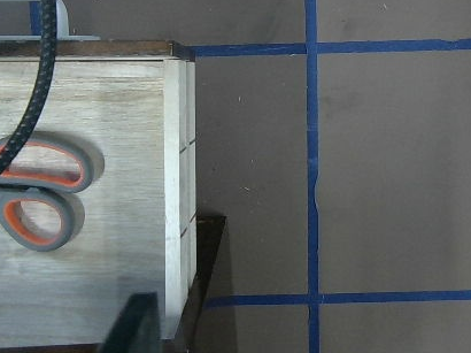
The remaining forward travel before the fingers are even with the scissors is 19.7 cm.
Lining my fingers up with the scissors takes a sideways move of 18.4 cm to the left.
